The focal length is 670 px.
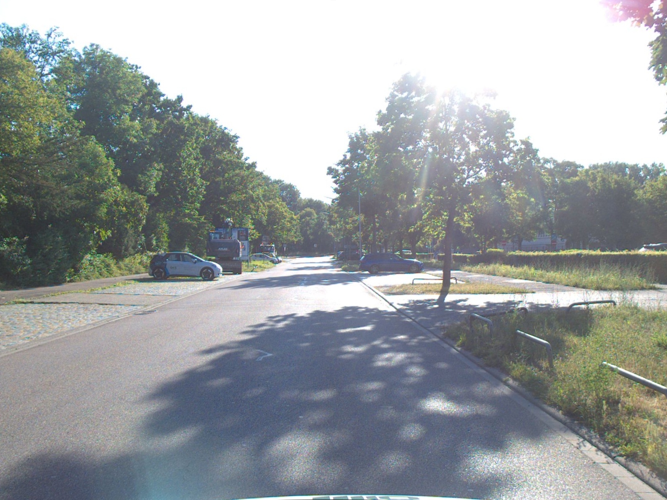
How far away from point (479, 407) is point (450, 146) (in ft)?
69.3

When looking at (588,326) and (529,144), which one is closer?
(588,326)

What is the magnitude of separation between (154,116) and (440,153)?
35544 millimetres

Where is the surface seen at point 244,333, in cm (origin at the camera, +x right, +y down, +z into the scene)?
(-170, 152, 1285)

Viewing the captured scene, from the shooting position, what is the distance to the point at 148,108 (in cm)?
5769

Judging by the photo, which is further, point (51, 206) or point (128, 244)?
point (128, 244)

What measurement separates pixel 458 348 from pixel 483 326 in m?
1.03

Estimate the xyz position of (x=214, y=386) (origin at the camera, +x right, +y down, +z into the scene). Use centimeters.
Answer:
(-136, 148, 769)

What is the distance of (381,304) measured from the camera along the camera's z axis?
20.9 m

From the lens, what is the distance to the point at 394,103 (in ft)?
84.7

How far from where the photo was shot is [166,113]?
191ft

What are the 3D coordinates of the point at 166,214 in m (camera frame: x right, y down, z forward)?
(-15.12, -3.04, 60.83)

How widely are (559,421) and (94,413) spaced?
440cm

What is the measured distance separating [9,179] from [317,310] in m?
15.4

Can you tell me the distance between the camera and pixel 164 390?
7512 mm

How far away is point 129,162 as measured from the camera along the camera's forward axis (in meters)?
52.0

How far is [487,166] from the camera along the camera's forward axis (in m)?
26.3

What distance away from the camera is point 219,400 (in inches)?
273

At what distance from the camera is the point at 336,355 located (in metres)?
10.1

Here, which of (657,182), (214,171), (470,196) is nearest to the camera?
(470,196)

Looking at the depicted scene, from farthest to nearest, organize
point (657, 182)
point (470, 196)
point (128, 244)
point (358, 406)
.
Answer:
point (657, 182) → point (128, 244) → point (470, 196) → point (358, 406)

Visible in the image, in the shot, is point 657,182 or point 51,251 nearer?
point 51,251

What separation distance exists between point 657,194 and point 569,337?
54719 mm
